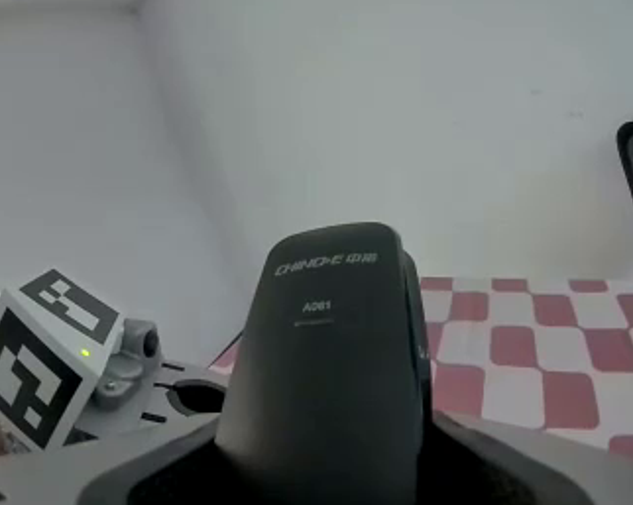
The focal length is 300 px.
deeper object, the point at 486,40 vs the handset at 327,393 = point at 486,40
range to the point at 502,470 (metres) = 0.05
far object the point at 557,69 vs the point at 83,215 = point at 83,215
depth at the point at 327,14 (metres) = 0.87
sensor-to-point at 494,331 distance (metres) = 0.39
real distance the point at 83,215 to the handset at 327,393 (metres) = 1.37
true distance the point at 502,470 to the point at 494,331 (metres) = 0.41
